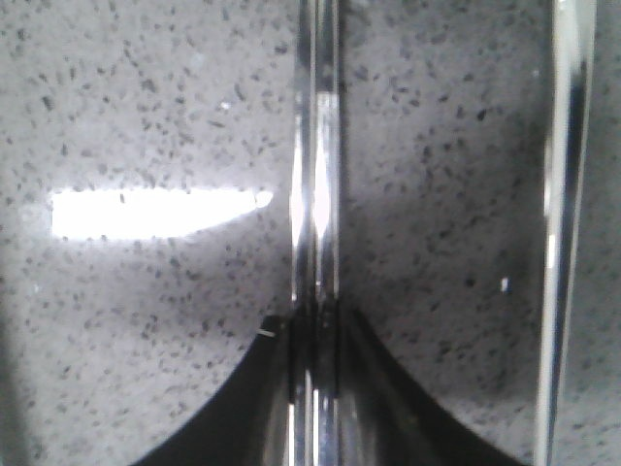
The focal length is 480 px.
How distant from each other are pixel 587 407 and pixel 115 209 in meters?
0.132

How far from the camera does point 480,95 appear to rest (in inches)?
4.26

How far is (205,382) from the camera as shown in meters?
0.130

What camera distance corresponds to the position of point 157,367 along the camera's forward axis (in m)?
0.130

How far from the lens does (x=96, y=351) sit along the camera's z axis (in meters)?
0.130

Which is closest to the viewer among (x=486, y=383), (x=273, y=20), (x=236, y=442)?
(x=236, y=442)

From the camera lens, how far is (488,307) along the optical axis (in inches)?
4.76

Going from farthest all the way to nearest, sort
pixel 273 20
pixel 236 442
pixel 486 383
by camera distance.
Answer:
pixel 486 383 > pixel 273 20 > pixel 236 442

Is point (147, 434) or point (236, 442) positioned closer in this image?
point (236, 442)

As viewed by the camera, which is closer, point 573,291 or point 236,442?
point 236,442

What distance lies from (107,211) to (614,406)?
0.140 meters

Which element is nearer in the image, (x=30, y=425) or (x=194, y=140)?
(x=194, y=140)

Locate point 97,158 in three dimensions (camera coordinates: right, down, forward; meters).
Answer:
(-0.051, -0.015, 0.116)

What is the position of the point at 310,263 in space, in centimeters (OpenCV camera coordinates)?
(0.1, 1.0, 11.9)

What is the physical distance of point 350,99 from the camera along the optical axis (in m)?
0.110

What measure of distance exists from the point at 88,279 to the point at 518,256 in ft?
0.355

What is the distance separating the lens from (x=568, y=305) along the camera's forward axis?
0.393 ft

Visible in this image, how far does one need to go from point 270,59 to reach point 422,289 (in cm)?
6.7

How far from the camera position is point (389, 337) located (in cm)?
12.4

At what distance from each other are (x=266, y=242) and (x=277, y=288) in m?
0.013

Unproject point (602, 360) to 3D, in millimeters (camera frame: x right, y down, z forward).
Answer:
(76, 36, 123)

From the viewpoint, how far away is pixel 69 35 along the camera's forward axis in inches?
4.28

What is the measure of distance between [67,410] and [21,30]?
0.099 m
